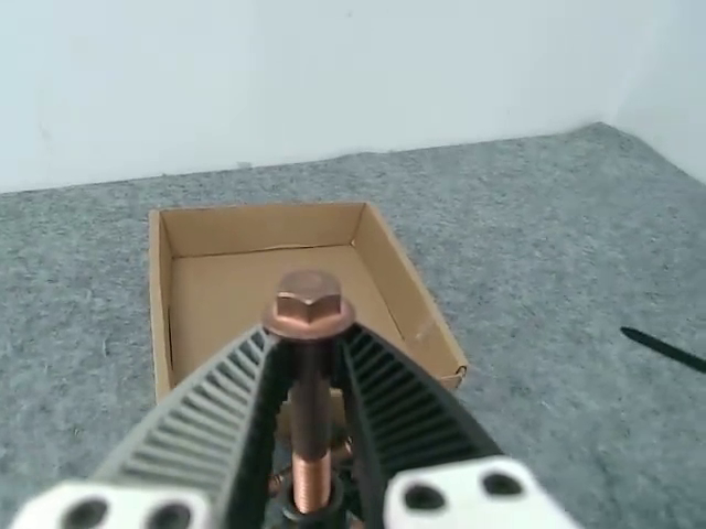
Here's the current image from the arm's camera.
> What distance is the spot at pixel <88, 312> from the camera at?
0.318 m
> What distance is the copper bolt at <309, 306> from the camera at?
0.111 m
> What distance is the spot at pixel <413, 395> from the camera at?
0.099 m
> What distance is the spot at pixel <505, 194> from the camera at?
0.508 m
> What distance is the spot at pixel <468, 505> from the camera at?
0.070 m
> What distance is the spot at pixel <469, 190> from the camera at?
0.506 m
